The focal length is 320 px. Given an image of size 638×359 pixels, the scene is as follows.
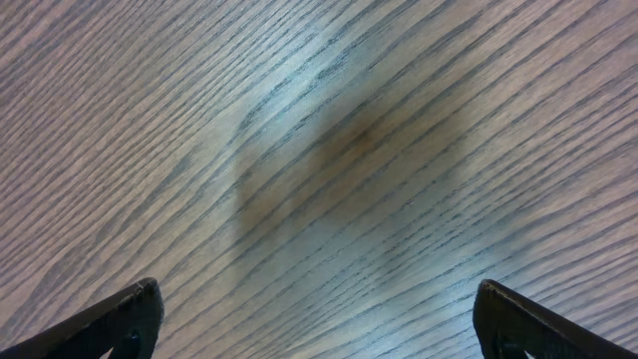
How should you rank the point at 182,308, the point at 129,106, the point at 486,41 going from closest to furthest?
1. the point at 486,41
2. the point at 129,106
3. the point at 182,308

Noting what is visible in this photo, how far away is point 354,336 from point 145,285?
0.127 metres

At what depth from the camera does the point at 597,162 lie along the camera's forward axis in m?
0.145

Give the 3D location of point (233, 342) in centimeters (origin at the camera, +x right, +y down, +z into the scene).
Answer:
(-4.8, 9.6, 18.7)

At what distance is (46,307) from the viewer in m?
0.196

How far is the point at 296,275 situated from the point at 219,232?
47mm

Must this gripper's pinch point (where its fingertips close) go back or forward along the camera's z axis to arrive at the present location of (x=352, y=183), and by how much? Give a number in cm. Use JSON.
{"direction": "forward", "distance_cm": 6.4}

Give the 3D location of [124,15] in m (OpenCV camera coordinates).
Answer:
(-0.092, -0.078, 0.153)

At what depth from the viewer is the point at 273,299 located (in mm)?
178

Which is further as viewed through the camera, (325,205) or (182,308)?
(182,308)

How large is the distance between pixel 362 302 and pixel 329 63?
123mm

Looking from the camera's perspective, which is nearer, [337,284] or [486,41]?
[486,41]

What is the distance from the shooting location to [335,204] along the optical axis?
0.532ft

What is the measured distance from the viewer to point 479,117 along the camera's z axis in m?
0.146

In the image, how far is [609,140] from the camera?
14.2 centimetres

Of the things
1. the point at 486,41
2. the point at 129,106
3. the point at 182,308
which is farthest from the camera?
the point at 182,308

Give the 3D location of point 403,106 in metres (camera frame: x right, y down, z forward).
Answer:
(0.040, -0.033, 0.148)

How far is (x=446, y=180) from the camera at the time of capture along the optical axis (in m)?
0.154

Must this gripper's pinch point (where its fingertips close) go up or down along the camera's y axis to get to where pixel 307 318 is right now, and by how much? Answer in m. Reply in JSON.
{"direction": "down", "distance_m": 0.043}

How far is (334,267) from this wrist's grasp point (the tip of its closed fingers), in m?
0.077

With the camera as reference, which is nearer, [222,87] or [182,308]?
[222,87]

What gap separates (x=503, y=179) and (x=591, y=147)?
0.128 feet

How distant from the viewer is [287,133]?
15.7 centimetres

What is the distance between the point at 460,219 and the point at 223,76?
13.4cm

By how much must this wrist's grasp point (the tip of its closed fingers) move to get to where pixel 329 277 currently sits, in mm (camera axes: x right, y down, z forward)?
(7, 18, 77)

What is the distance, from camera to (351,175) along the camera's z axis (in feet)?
0.518
